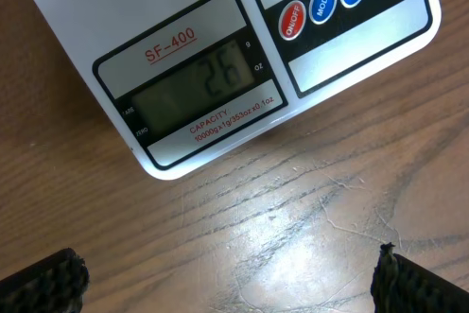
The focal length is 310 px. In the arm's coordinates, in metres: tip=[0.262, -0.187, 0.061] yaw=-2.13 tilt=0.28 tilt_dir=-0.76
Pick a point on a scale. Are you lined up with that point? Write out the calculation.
Scale: at (203, 64)
Spot straight below the gripper: (222, 200)
Gap right in the picture: about -0.009 m
Gap up in the picture: about 0.067 m
Picture right, in the arm's axes = (cos(yaw), sin(yaw)) = (cos(-2.13), sin(-2.13)) = (-0.531, -0.848)
Picture up, in the arm's axes = (-sin(yaw), cos(yaw)) = (0.848, -0.531)
Move = gap right * picture right + gap up * picture up = -0.009 * (-0.531, -0.848) + 0.067 * (0.848, -0.531) = (0.062, -0.028) m
Target = tip + move = (0.262, -0.187) + (0.062, -0.028) = (0.324, -0.215) m
Distance to move = sqrt(0.062^2 + (-0.028)^2) = 0.068 m
Lined up (within 0.02 m)? 0.068 >= 0.02, so no
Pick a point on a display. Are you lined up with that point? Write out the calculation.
Display: at (180, 96)
Spot straight below the gripper: (222, 200)
Gap right in the picture: about -0.020 m
Gap up in the picture: about 0.054 m
Picture right, in the arm's axes = (cos(yaw), sin(yaw)) = (cos(-2.13), sin(-2.13)) = (-0.531, -0.848)
Picture up, in the arm's axes = (-sin(yaw), cos(yaw)) = (0.848, -0.531)
Move = gap right * picture right + gap up * picture up = -0.020 * (-0.531, -0.848) + 0.054 * (0.848, -0.531) = (0.056, -0.012) m
Target = tip + move = (0.262, -0.187) + (0.056, -0.012) = (0.318, -0.199) m
Distance to move = sqrt(0.056^2 + (-0.012)^2) = 0.057 m
Lined up (within 0.02 m)? 0.057 >= 0.02, so no
